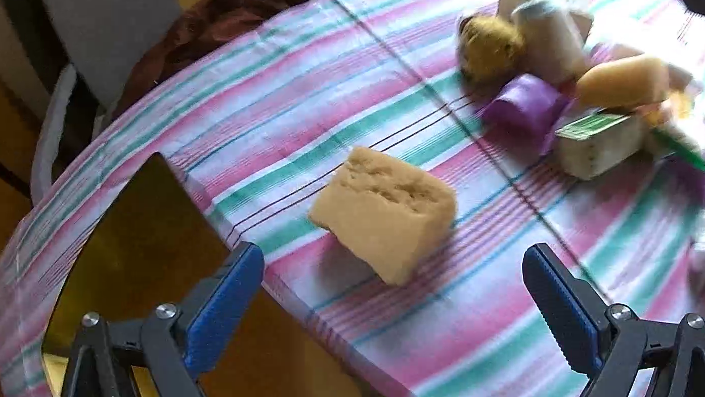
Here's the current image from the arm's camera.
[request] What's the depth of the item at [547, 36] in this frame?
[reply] about 213mm
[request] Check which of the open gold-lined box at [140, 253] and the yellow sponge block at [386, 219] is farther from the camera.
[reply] the open gold-lined box
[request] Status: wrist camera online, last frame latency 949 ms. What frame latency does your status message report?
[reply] 949 ms
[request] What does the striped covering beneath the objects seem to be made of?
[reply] Fabric or cloth
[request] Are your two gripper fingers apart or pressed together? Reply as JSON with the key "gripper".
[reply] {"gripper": "apart"}
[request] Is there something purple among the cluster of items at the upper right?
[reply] Yes, there is a purple item in that cluster.
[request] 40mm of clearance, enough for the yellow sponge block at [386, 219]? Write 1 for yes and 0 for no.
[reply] 0
